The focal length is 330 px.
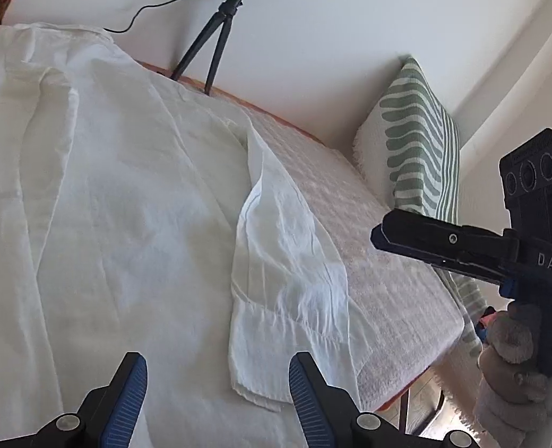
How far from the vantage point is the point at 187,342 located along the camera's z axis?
157 mm

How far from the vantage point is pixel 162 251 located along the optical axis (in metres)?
0.194

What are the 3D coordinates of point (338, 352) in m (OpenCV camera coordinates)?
(0.051, 0.096, 0.235)

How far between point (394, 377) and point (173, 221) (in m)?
0.242

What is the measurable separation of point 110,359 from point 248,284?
11.4 centimetres

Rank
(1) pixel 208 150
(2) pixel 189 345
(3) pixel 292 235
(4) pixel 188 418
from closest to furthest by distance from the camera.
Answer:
(4) pixel 188 418 < (2) pixel 189 345 < (3) pixel 292 235 < (1) pixel 208 150

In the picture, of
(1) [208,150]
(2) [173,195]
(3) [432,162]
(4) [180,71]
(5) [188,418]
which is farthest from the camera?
(3) [432,162]

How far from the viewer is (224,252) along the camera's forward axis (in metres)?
0.232

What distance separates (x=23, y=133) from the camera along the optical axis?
7.36 inches

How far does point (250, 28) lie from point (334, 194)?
39.6 cm

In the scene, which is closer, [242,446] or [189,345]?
[242,446]

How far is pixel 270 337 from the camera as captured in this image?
197 millimetres

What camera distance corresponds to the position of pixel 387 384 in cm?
25.7

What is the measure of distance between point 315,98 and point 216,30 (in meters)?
0.384

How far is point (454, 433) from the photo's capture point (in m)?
0.064

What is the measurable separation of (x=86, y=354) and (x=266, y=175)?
11.08 inches

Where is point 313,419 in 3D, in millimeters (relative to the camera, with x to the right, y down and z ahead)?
(13, 54, 80)

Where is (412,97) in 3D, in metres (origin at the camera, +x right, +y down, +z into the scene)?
(0.415, -0.383, 0.864)

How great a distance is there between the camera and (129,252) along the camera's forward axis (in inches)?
6.95

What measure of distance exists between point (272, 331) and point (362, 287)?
18.8 centimetres

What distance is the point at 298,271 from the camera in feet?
0.892

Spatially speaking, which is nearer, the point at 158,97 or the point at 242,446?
the point at 242,446

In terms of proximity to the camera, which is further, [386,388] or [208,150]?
[208,150]
